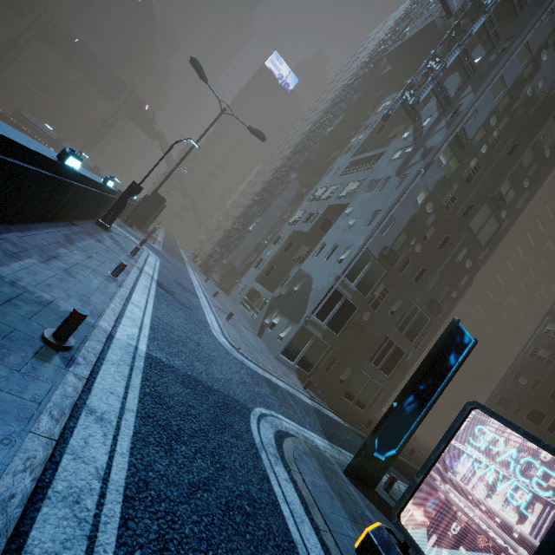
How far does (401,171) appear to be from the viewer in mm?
18359

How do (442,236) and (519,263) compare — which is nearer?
(442,236)

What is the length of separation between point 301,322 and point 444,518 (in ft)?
33.1

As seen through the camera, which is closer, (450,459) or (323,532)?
(323,532)

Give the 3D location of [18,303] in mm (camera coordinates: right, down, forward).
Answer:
(-4281, 437, 4590)

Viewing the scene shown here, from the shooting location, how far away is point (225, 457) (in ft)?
15.7

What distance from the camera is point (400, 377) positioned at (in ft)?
74.0

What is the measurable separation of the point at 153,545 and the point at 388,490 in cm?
858

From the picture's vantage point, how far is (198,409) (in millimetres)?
5535

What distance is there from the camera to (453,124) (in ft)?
57.1

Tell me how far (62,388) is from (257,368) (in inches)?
326

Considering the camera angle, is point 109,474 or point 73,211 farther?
point 73,211

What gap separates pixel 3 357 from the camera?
3471 mm

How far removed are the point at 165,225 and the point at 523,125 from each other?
71475 millimetres

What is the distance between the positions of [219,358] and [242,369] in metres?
1.09

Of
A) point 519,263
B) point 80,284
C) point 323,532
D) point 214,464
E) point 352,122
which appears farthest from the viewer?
point 519,263

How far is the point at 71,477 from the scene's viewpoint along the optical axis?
2803 millimetres

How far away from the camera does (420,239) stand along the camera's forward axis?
20.3m

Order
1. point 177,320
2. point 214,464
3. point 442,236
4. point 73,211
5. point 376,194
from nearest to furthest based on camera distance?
point 214,464
point 177,320
point 73,211
point 376,194
point 442,236

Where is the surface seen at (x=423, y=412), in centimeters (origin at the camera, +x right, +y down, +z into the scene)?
(441, 407, 837)

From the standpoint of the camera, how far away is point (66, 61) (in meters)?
53.3

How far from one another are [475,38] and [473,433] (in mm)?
35499

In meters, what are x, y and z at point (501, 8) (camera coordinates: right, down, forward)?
(16.60, -19.94, 20.55)
